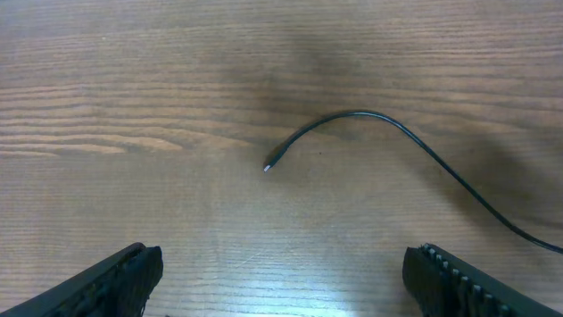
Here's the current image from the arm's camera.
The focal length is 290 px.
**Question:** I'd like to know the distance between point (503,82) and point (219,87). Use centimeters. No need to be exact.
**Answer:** 30

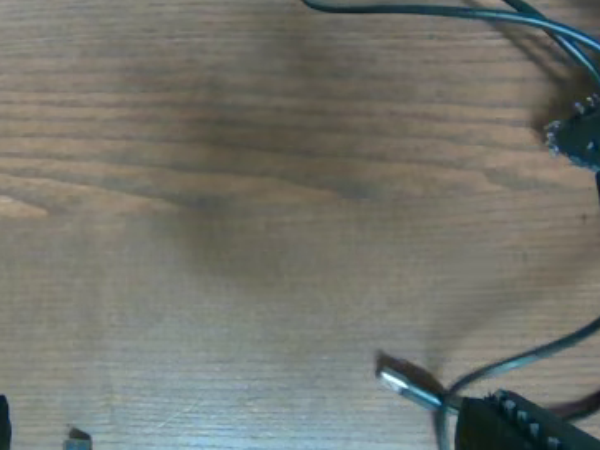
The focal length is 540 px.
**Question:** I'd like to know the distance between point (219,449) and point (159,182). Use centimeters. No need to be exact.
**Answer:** 14

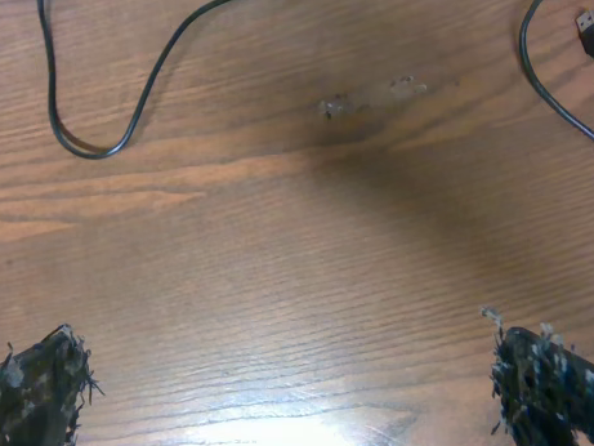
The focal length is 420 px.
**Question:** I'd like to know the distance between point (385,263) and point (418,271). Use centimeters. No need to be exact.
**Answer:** 2

